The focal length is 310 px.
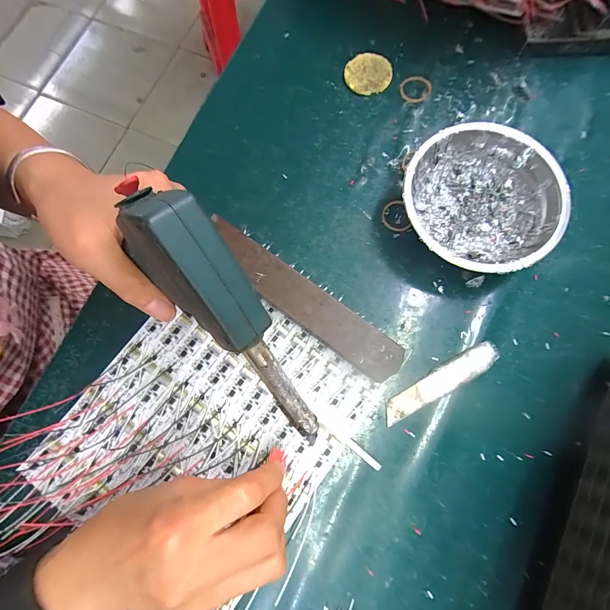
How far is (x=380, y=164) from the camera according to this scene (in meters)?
0.300

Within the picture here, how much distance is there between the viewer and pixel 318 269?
0.279m

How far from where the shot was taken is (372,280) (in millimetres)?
276

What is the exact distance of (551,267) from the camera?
276mm

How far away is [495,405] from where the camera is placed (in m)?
0.251

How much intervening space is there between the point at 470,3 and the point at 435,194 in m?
0.214

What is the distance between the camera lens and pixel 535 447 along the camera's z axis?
0.798ft

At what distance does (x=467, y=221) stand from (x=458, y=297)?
6.8cm

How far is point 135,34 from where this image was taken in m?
1.353

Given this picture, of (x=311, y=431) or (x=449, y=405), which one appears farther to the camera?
(x=449, y=405)

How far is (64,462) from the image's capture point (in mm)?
236

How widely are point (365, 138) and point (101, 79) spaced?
5.619ft

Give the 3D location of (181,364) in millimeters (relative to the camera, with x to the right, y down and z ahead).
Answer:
(-106, 52, 259)

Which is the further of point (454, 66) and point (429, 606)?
point (454, 66)

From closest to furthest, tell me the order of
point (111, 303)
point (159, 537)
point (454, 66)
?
point (159, 537) < point (111, 303) < point (454, 66)

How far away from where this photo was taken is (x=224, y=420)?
9.72 inches

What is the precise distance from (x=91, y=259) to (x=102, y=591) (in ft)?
0.594

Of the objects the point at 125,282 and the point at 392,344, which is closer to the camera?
the point at 125,282

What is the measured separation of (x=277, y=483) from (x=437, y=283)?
0.204m

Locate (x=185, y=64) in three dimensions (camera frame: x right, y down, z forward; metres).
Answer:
(-0.510, -1.015, 1.333)

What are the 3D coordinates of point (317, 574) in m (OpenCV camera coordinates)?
(0.009, 0.203, 0.225)

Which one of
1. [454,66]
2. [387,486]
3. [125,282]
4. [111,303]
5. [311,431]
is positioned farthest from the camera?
[454,66]

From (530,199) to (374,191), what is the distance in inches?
5.11
